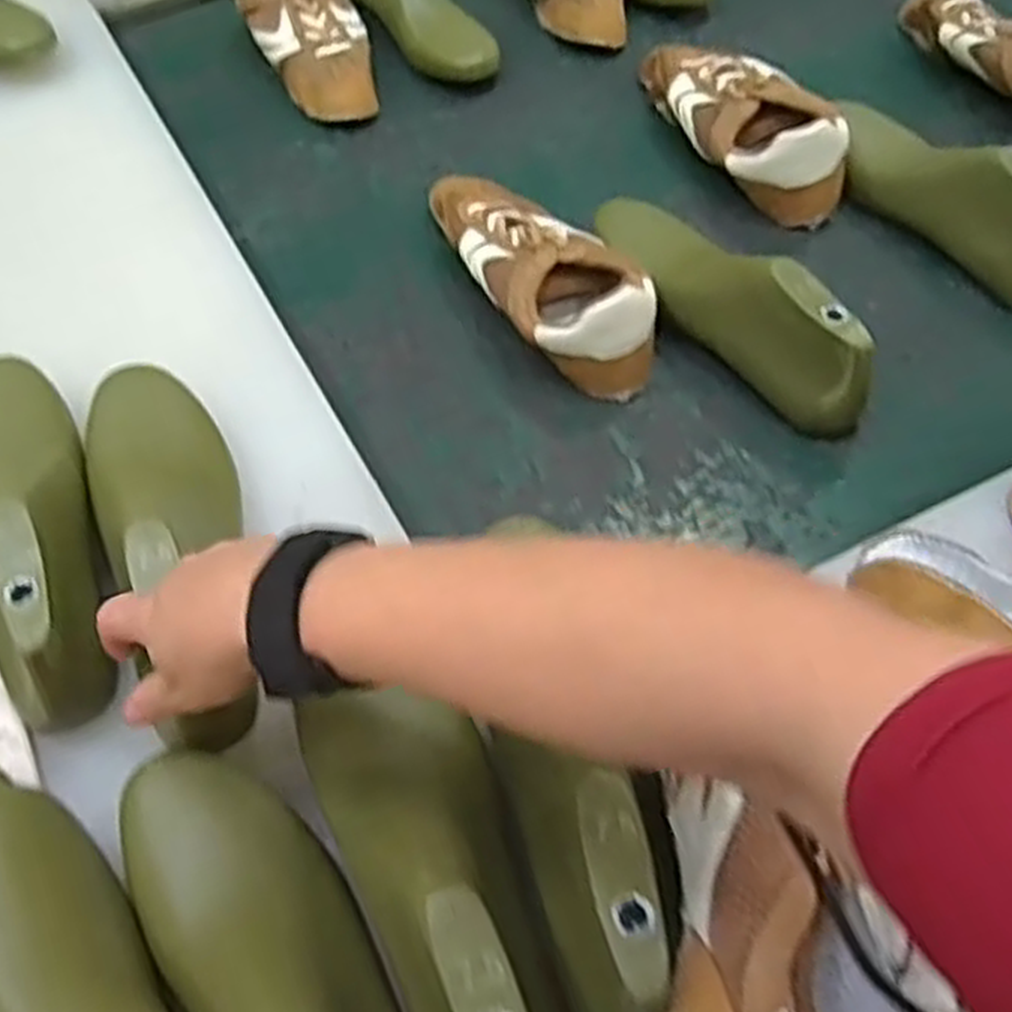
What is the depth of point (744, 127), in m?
0.800
